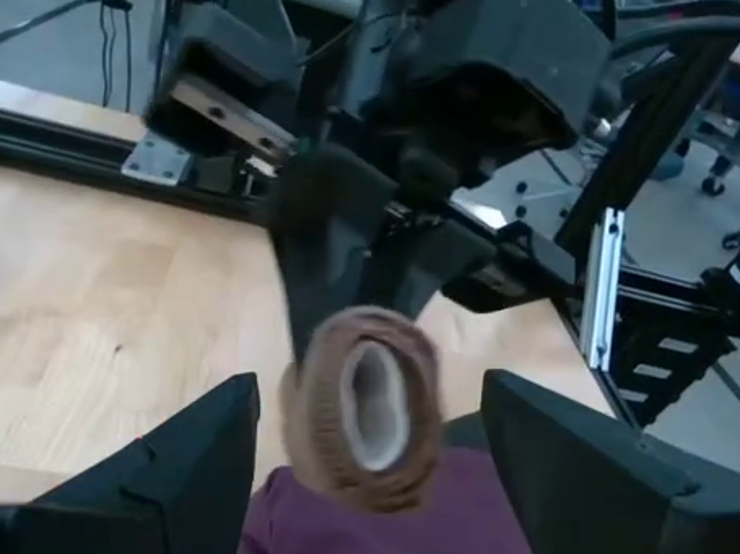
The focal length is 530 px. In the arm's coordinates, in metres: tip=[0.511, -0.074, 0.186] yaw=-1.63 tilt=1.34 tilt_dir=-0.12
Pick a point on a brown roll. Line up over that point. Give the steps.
Brown roll: pixel (360, 389)
Spot straight below the gripper: (371, 388)
Error right in the image ≈ -0.002 m
Error up in the image ≈ 0.001 m
Image right, in the arm's axes = (cos(yaw), sin(yaw)) = (cos(-1.63), sin(-1.63)) = (-0.059, -0.998)
Image up, in the arm's axes = (-sin(yaw), cos(yaw)) = (0.998, -0.059)
Move = error right * image right + error up * image up = -0.002 * (-0.059, -0.998) + 0.001 * (0.998, -0.059) = (0.001, 0.002) m
Target = tip + move = (0.511, -0.074) + (0.001, 0.002) = (0.512, -0.072) m
Distance to move = sqrt(0.001^2 + 0.002^2) = 0.002 m
Lined up already (within 0.02 m)? 0.002 < 0.02, so yes
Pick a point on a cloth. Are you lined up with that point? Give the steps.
Cloth: pixel (316, 541)
Spot straight below the gripper: (371, 388)
Error right in the image ≈ 0.021 m, after correcting for the viewing angle (in raw pixels, the point is left of the landing spot)
Error up in the image ≈ 0.039 m, after correcting for the viewing angle (in raw pixels, the point is below the landing spot)
Image right, in the arm's axes = (cos(yaw), sin(yaw)) = (cos(-1.63), sin(-1.63)) = (-0.059, -0.998)
Image up, in the arm's axes = (-sin(yaw), cos(yaw)) = (0.998, -0.059)
Move = error right * image right + error up * image up = 0.021 * (-0.059, -0.998) + 0.039 * (0.998, -0.059) = (0.038, -0.023) m
Target = tip + move = (0.511, -0.074) + (0.038, -0.023) = (0.549, -0.097) m
Distance to move = sqrt(0.038^2 + (-0.023)^2) = 0.044 m
Lined up (within 0.02 m)? 0.044 >= 0.02, so no
